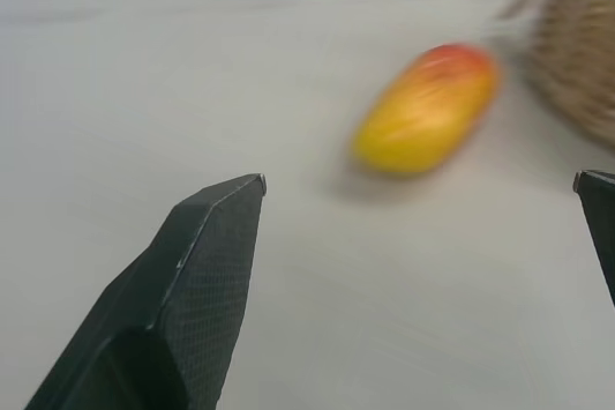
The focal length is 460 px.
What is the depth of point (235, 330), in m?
0.081
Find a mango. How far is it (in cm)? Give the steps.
Position in the image: (427, 107)
Opposite edges: (390, 84), (466, 139)
Size in the image = √((466 - 390)² + (139 - 84)²) = 94 px
Real size ≈ 5.2 cm
Depth = focal length · real size / size in the image = 460 · 5.2 / 94 = 25.4 cm
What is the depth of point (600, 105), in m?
0.271
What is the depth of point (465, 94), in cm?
25.8
